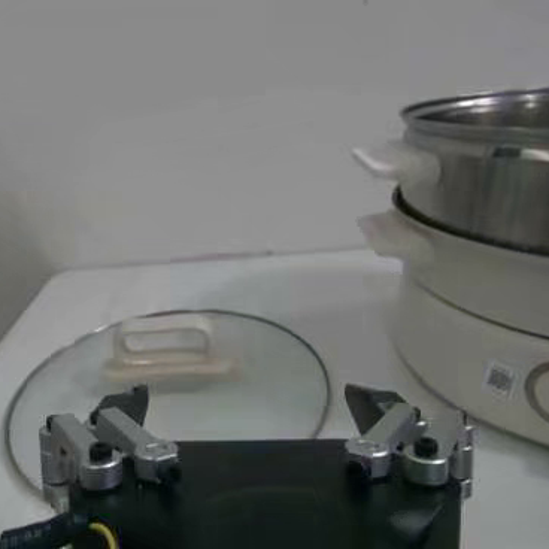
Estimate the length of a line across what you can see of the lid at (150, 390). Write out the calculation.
True size ≈ 28.8 cm
Endpoints: (7, 417), (320, 359)
Apparent size = √((320 - 7)² + (417 - 359)²) = 318 px
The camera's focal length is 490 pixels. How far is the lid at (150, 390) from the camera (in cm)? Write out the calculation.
Distance from the camera = focal length · true size / apparent size = 490 · 28.8 / 318 = 44.4 cm
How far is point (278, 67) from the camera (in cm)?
62.4
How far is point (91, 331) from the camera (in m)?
0.555
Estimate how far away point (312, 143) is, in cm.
66.4
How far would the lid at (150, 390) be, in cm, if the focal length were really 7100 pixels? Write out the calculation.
Distance from the camera = focal length · true size / apparent size = 7100 · 28.8 / 318 = 643.0 cm
